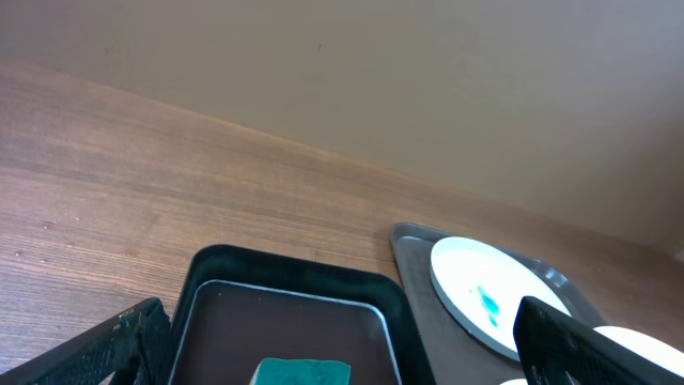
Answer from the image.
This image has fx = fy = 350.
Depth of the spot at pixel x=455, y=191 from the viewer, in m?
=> 0.687 m from the camera.
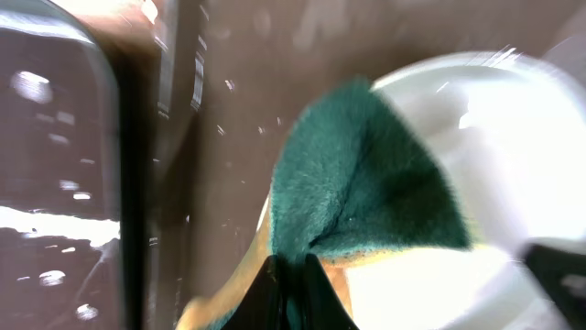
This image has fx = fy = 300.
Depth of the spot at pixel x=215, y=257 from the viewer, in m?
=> 0.156 m from the camera.
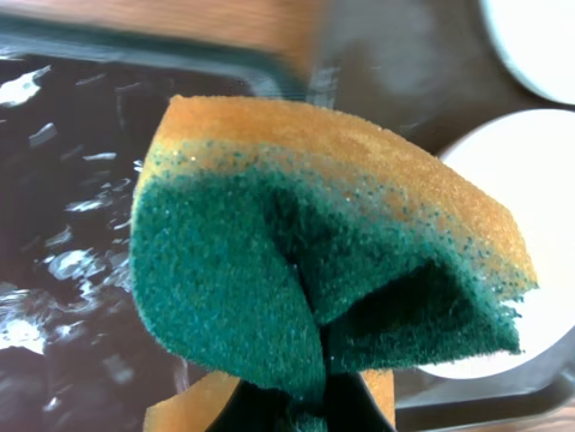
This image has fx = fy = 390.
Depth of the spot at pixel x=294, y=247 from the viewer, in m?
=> 0.062 m from the camera.
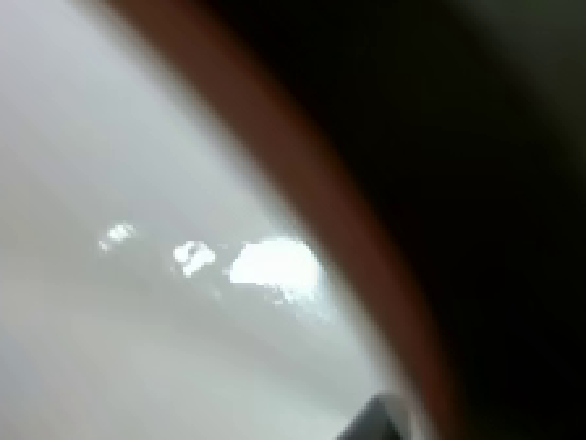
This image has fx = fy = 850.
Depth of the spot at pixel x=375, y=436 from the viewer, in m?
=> 0.083 m from the camera.
